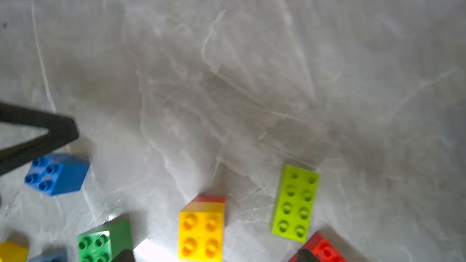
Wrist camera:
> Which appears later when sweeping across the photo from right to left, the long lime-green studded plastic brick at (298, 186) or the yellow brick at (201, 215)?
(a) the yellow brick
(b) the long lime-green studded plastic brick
a
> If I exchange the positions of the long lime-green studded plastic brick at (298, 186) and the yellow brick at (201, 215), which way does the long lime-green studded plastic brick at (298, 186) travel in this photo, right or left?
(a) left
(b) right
a
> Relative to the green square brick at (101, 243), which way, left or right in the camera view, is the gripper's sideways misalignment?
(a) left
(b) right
b
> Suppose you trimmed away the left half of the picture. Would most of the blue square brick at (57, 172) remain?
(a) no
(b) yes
a
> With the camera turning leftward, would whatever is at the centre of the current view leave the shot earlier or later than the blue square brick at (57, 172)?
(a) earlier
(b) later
a
